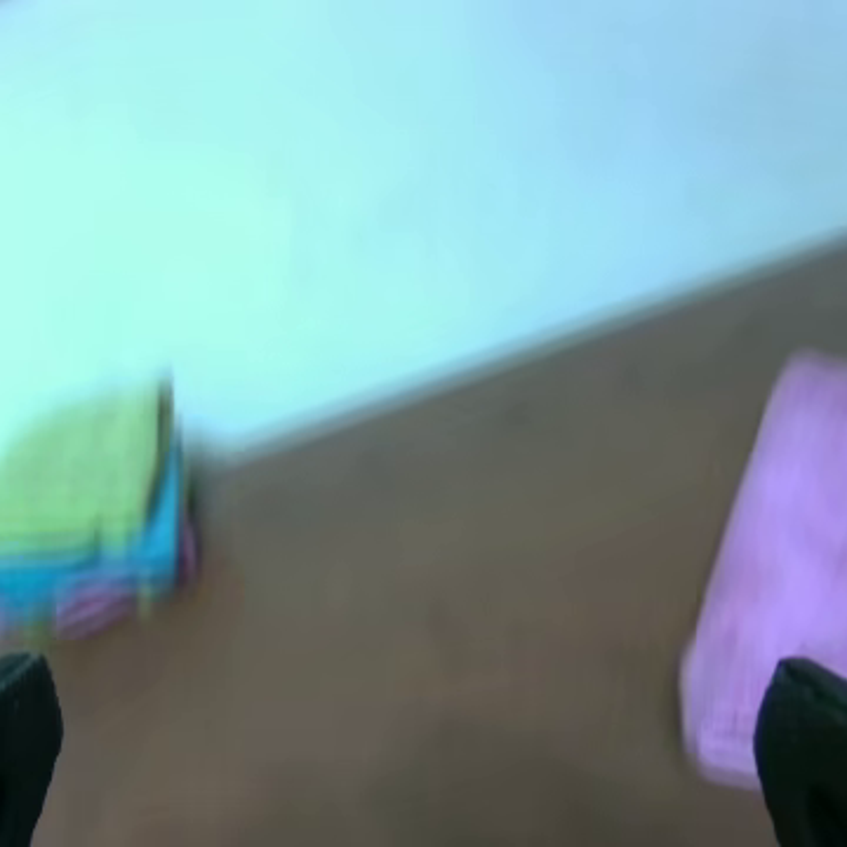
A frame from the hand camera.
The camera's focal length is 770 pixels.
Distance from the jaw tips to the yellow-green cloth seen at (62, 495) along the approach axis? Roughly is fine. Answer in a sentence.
I'd say 34 centimeters.

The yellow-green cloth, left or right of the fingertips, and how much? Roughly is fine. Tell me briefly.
Just about 21 centimeters to the left.

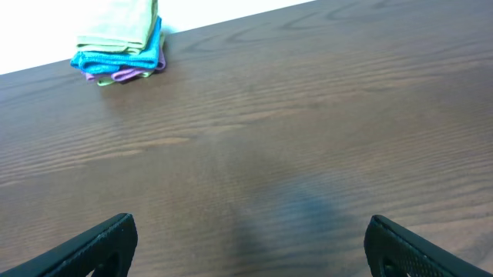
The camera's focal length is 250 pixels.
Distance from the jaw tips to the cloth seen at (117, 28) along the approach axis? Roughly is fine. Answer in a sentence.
I'd say 35 centimeters.

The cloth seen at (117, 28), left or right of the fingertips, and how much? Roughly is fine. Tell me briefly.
Just about 20 centimeters to the left.

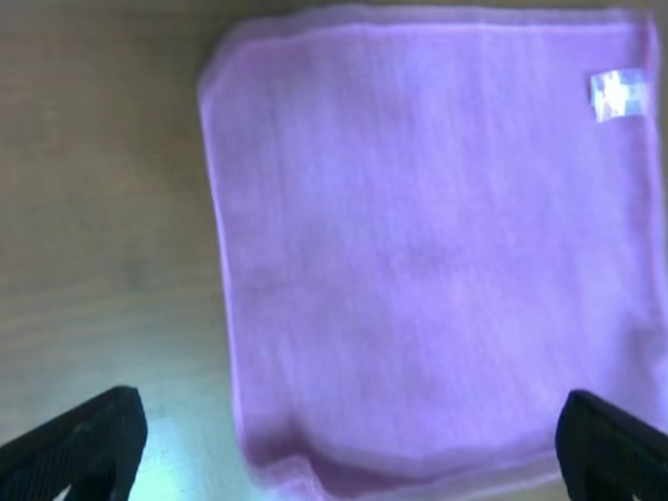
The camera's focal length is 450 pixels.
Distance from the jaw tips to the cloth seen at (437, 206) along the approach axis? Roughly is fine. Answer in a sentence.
I'd say 20 centimeters.

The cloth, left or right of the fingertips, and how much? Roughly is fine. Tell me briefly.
Just about 6 centimeters to the right.

